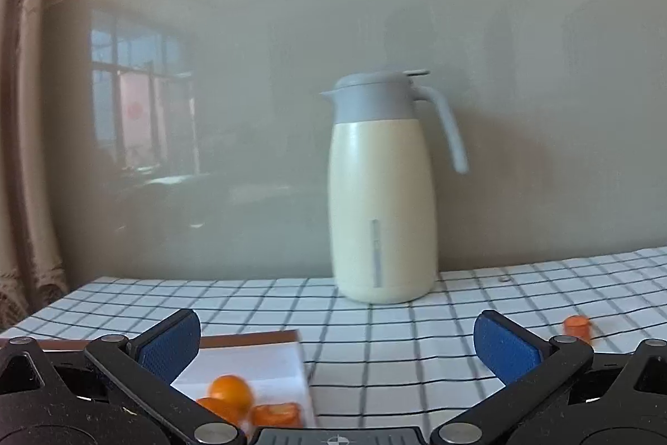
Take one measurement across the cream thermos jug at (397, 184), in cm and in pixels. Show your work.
True size ≈ 26.9 cm
Edge pixels: (393, 72), (403, 301)
Apparent size = √((403 - 393)² + (301 - 72)²) = 229 px
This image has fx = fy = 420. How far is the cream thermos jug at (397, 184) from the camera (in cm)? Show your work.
Depth = focal length × true size / apparent size = 420 × 26.9 / 229 = 49.3 cm
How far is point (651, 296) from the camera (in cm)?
39.4
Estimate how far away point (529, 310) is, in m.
0.43
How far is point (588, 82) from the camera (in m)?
0.54
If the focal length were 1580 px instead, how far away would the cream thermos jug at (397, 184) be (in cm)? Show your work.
Depth = focal length × true size / apparent size = 1580 × 26.9 / 229 = 185.6 cm
